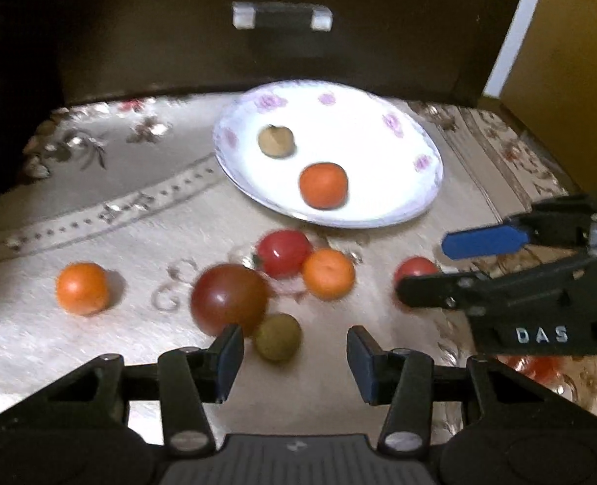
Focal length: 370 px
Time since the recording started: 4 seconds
Tell me how far into the scene the red tomato seen at (284, 252) sits, measured from the camera. Give it in mm. Just the number.
Answer:
212
please estimate depth for the metal handle seen at (281, 16)
Give it in mm. Just the number.
Answer:
278
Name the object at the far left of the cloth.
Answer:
It is a small round orange fruit.
Range to the small green fruit seen at (277, 337)? Give it in mm. Just the number.
Answer:
180
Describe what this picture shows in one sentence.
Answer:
Several small round fruits in red, orange and green sit on a patterned cloth near a white floral plate, with black gripper parts in view.
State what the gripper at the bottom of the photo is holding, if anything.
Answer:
The gripper at the bottom is open and isn't holding anything.
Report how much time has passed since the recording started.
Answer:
4 seconds
Find the distance between the surface at (298, 340) and the camera. Give it in mm. Just the number.
Answer:
187
